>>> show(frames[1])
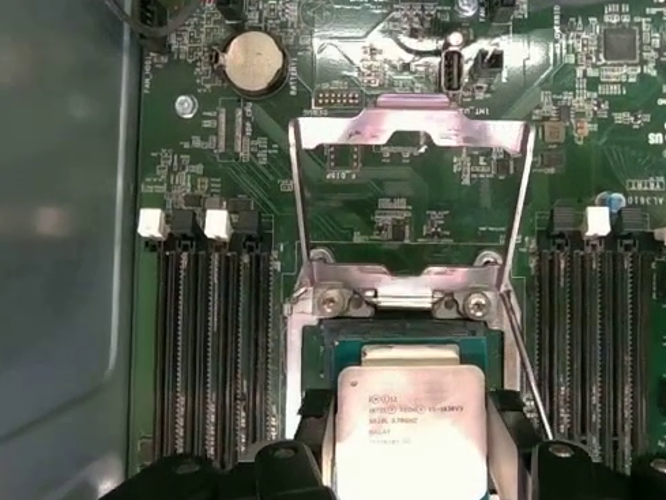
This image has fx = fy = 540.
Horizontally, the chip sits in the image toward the right.
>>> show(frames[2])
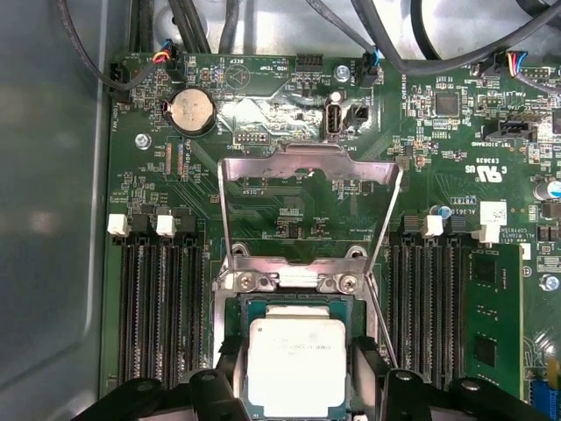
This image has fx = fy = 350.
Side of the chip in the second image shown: right.
